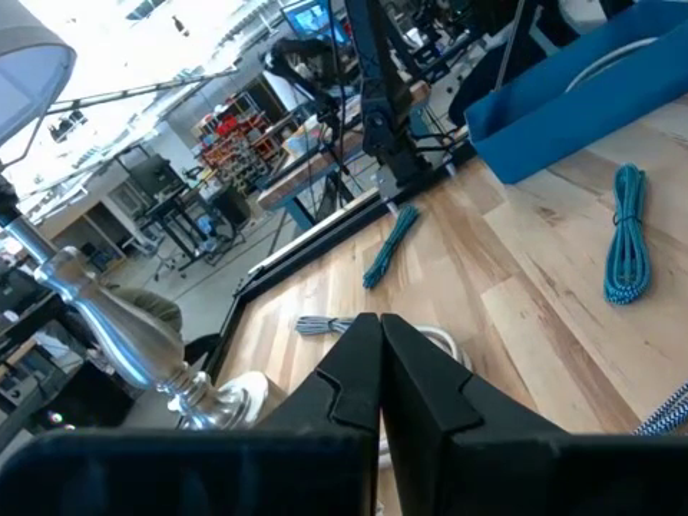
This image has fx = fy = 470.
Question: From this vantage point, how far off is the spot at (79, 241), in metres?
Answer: 4.580m

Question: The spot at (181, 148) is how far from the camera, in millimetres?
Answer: 4721mm

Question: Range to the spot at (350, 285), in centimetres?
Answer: 61.9cm

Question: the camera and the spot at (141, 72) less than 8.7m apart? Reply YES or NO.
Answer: YES

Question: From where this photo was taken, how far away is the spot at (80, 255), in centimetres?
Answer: 40.3cm

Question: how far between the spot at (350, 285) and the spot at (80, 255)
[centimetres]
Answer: 32.4cm

